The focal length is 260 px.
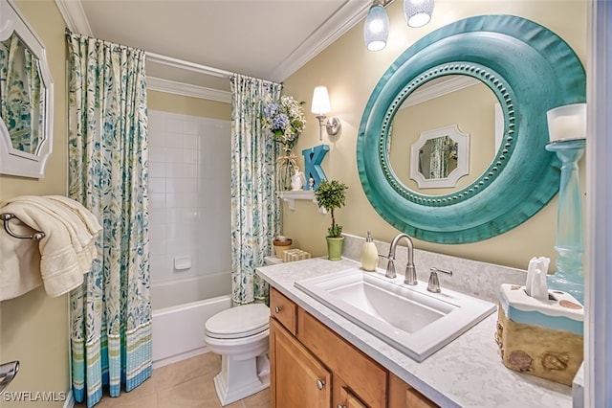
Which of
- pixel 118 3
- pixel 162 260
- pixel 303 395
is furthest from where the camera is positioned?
pixel 162 260

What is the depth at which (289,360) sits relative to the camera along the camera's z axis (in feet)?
3.90

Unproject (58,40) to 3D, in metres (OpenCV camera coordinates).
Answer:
(-1.45, -0.96, 1.50)

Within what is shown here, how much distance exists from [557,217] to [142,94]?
7.90ft

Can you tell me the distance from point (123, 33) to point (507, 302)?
2618mm

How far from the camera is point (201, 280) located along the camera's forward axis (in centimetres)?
293

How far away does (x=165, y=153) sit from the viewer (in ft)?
8.98

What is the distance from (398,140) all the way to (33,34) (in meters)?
1.76

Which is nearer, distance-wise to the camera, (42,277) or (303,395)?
(42,277)

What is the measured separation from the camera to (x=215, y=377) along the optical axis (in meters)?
1.85

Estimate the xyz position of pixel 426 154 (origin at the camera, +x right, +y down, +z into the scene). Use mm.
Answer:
(586, -240, 1247)

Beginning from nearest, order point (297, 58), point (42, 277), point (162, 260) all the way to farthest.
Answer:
1. point (42, 277)
2. point (297, 58)
3. point (162, 260)

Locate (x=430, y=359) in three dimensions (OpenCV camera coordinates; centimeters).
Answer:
(33, 41, 67)

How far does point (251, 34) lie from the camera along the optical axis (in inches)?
72.5

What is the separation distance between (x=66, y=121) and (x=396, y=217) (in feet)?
6.92

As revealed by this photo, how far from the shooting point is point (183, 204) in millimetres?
2852

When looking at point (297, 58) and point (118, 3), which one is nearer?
point (118, 3)

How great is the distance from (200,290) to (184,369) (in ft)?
3.34

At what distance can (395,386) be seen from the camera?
0.70m

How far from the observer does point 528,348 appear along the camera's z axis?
0.61 m

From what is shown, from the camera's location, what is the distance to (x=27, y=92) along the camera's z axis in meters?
1.09

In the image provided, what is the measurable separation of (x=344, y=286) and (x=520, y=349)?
723 mm
